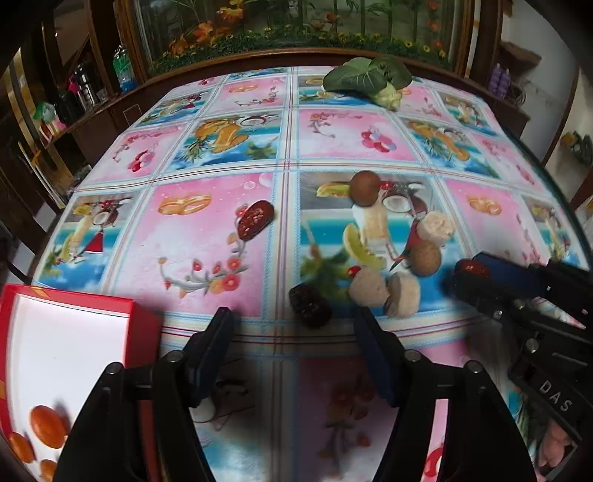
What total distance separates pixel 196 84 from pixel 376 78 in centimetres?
37.8

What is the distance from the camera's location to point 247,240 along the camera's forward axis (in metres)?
0.156

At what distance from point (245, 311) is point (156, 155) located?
9.33 inches

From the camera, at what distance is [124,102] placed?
2.609 ft

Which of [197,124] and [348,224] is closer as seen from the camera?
[348,224]

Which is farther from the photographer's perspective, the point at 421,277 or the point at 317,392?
the point at 421,277

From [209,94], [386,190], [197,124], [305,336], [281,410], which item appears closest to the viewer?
[281,410]

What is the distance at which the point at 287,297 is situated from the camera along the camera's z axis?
133mm

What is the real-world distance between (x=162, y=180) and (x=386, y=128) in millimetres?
267

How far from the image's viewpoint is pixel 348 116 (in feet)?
0.844

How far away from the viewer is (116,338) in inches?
4.23

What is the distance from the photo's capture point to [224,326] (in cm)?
10.1

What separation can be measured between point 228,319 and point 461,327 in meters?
0.142

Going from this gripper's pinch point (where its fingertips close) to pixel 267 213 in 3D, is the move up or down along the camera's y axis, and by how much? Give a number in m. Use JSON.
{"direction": "up", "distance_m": 0.061}

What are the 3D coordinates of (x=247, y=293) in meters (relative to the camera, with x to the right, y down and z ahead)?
(-0.028, 0.026, 0.135)

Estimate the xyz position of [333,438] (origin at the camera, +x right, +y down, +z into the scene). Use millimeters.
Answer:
(20, 96, 87)

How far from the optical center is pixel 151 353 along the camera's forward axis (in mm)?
102

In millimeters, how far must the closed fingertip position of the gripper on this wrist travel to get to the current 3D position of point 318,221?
67

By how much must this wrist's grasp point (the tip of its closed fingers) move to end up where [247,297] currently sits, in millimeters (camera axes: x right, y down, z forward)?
(-28, -7, 3)

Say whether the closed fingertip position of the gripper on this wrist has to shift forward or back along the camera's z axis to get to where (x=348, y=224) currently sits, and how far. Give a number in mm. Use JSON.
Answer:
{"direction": "forward", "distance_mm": 29}

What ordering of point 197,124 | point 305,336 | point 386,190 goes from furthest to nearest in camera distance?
point 197,124 > point 386,190 > point 305,336

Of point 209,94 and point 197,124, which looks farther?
point 209,94

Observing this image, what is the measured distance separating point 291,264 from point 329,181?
0.084 metres

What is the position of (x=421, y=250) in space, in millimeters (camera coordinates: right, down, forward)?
(77, -1, 124)

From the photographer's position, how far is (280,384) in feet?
0.345

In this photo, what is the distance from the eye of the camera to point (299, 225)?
161mm
